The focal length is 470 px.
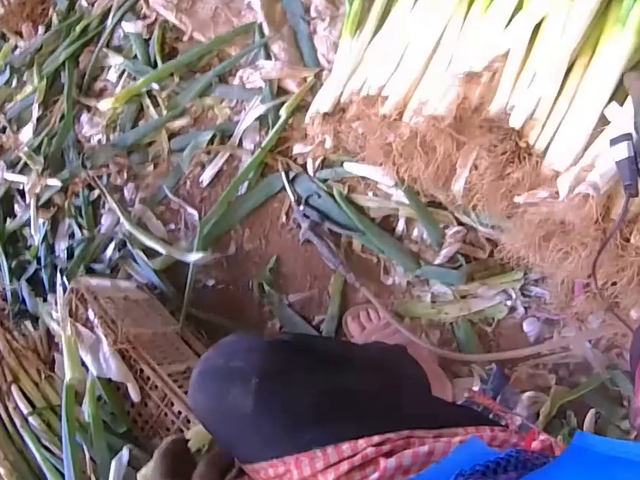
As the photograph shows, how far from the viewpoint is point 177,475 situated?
0.43 meters

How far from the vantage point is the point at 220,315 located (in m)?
0.96

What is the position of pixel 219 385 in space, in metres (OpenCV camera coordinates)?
(-0.113, 0.155, 0.486)

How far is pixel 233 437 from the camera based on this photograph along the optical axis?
473 millimetres

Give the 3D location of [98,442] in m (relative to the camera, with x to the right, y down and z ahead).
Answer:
(-0.372, 0.311, 0.646)

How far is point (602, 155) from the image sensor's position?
0.52m

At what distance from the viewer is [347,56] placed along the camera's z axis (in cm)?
91.8

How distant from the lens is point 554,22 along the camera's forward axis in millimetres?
580

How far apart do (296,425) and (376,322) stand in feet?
1.29

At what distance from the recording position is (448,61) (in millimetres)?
711

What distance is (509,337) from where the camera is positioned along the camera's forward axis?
830 millimetres

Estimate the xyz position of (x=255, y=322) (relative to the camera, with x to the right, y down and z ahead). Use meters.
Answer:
(-0.132, 0.163, 0.928)

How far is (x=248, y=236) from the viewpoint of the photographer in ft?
3.16

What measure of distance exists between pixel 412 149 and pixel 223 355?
423mm
